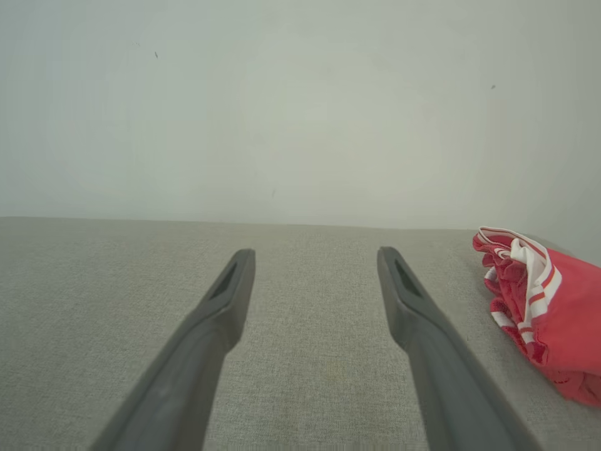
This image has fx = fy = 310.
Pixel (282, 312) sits 29.2 cm from the camera.
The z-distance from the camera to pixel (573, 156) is 52.5 cm.
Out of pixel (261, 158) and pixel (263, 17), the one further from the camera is pixel (261, 158).
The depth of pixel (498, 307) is 27.3 cm.
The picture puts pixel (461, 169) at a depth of 56.5 cm.
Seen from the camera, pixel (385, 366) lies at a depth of 23.4 cm.
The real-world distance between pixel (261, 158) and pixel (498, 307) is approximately 47.5 cm.
